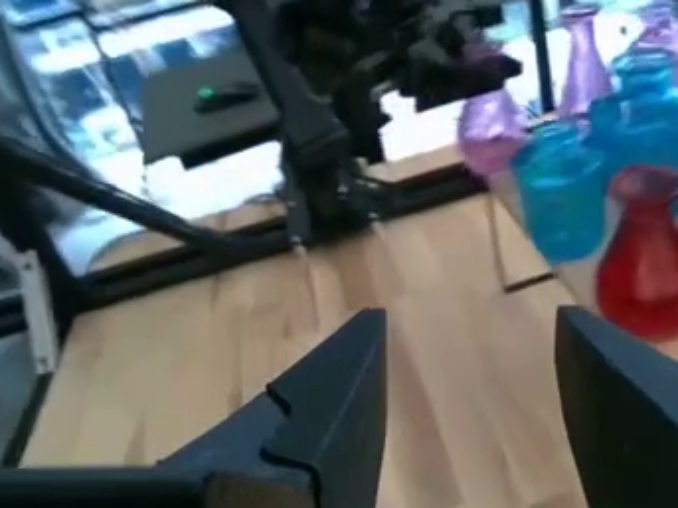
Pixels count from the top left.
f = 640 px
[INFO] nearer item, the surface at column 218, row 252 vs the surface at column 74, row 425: The surface at column 74, row 425
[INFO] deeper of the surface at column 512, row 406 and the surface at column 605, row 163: The surface at column 512, row 406
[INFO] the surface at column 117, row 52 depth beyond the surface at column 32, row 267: 2449 mm
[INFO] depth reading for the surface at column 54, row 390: 769 mm
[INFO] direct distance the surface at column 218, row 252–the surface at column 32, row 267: 221 mm
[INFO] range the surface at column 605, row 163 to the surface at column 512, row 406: 238 mm
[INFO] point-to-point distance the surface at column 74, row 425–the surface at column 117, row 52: 2948 mm
